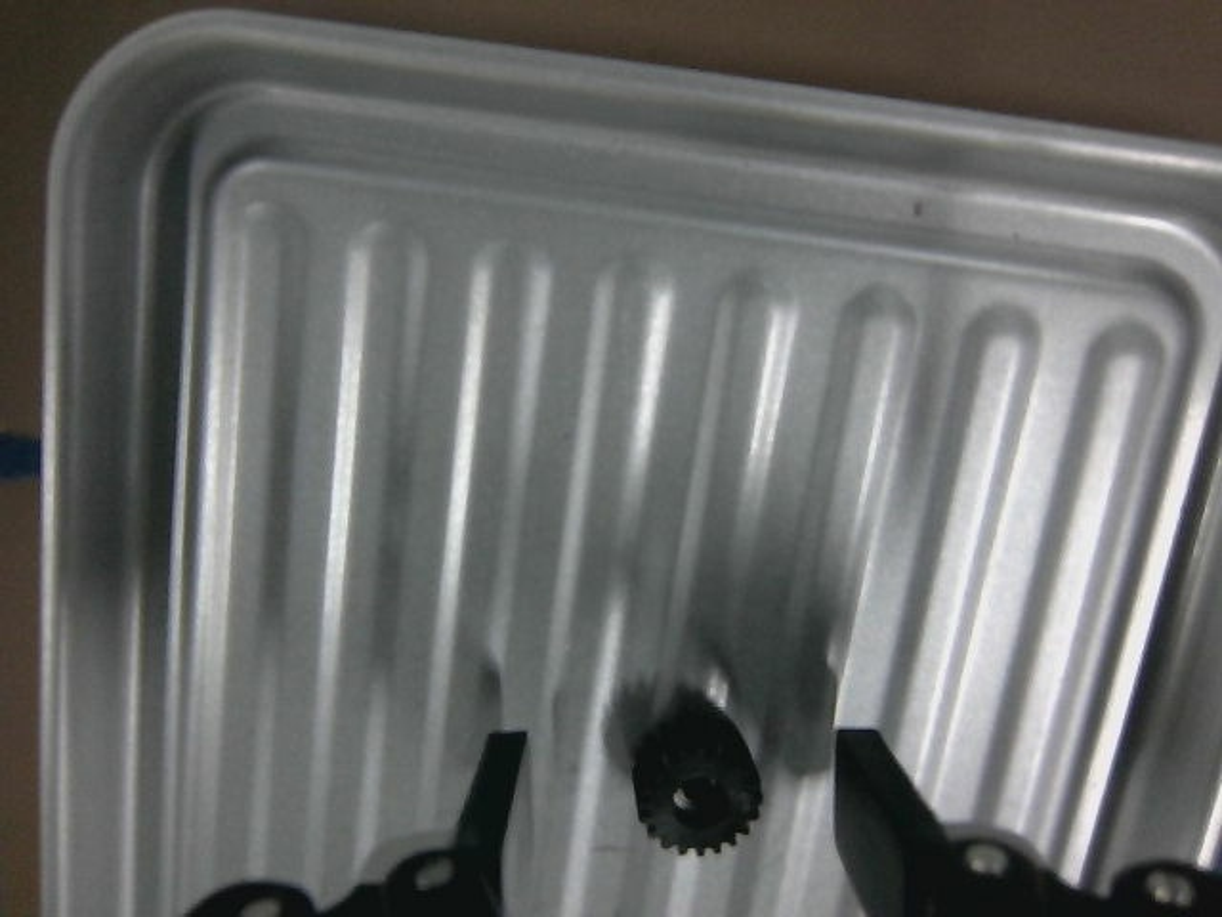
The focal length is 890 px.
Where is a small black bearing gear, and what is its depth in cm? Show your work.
Position in the image: (694, 768)
Endpoints: (646, 736), (748, 828)
Apparent size = √((748 - 646)² + (828 - 736)²) = 137 px
Physical size ≈ 2.3 cm
Distance = focal length × physical size / apparent size = 890 × 2.3 / 137 = 14.9 cm
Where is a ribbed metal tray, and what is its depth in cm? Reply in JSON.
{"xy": [503, 386], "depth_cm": 14.8}
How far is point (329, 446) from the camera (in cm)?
15.1
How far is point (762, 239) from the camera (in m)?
0.142
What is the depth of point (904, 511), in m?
0.150
